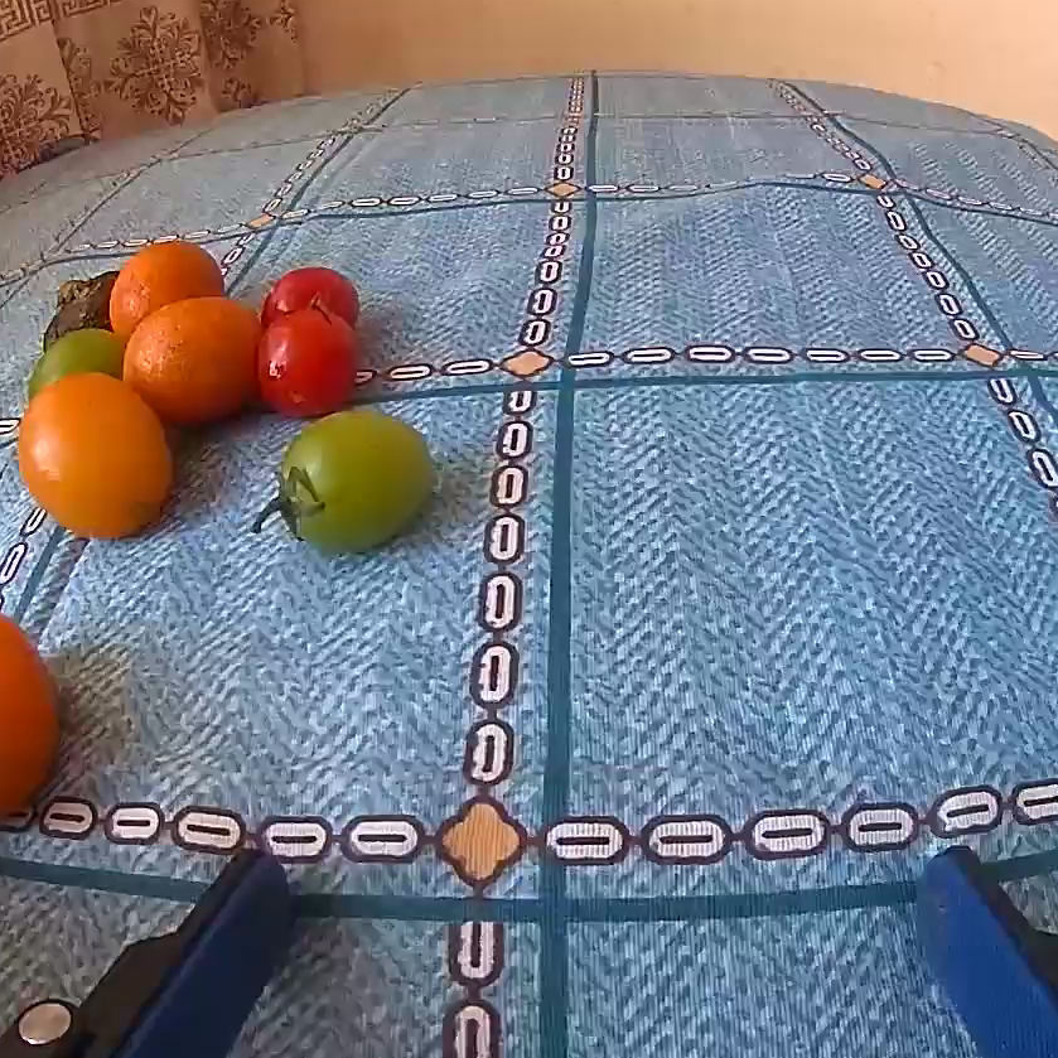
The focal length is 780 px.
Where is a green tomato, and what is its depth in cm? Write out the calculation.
Position in the image: (354, 473)
Opposite edges: (325, 551), (381, 413)
Size in the image = √((381 - 325)² + (551 - 413)²) = 149 px
Real size ≈ 2.9 cm
Depth = focal length · real size / size in the image = 780 · 2.9 / 149 = 15.2 cm
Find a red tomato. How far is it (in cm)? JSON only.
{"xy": [305, 348], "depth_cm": 17.0}
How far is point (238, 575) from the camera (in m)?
0.15
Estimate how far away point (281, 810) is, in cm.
12.0
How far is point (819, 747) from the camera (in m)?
0.13
